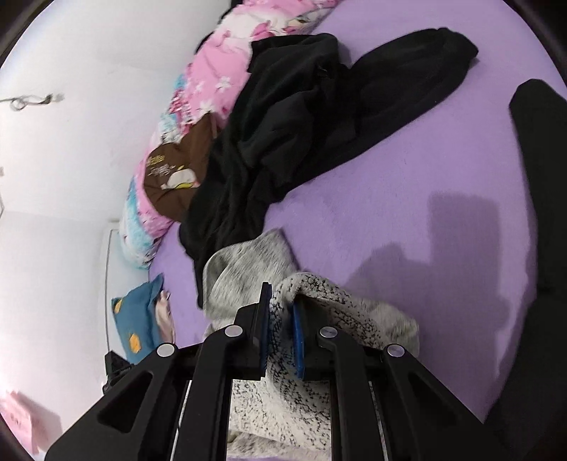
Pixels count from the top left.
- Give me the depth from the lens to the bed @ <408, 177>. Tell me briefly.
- Roughly 0.203 m.
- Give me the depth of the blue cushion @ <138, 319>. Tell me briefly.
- Roughly 0.742 m.
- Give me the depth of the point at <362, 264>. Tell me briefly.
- Roughly 0.239 m.
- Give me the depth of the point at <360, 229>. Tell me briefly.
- Roughly 0.246 m.
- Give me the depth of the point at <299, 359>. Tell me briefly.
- Roughly 0.071 m.
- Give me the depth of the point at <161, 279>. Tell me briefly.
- Roughly 0.907 m.
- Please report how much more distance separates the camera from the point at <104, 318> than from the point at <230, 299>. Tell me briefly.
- Just about 0.572 m.
